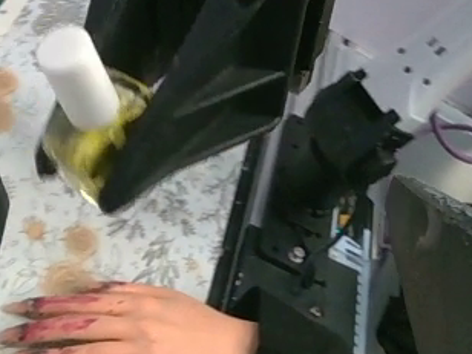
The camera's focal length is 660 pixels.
Let's figure out how wide the white cap at (68, 55) is. Tell me briefly.
Approximately 1.5 cm.
Judging from the image, how far is the bottle at (103, 97) from the white cap at (68, 55)? Tell me briefly.
Roughly 1.9 cm.
Depth of the white cap at (68, 55) from the viewer? Tell me briefly.
It's roughly 17.3 cm from the lens.
